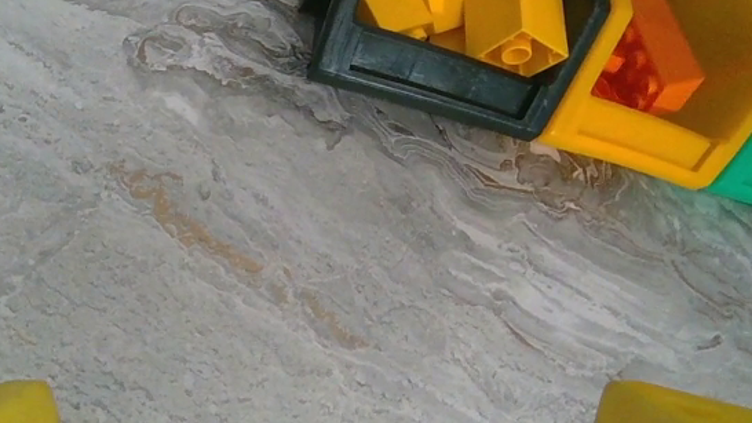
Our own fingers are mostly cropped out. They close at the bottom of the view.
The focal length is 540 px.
1. how much to move the arm left or right and up or down so it lines up with the black bin located at 422,77
Round it. Don't use digits.
right four centimetres; up two centimetres
2. How far back from the lens is the black bin located at 422,77? Round it. Don't use digits.
twenty-four centimetres
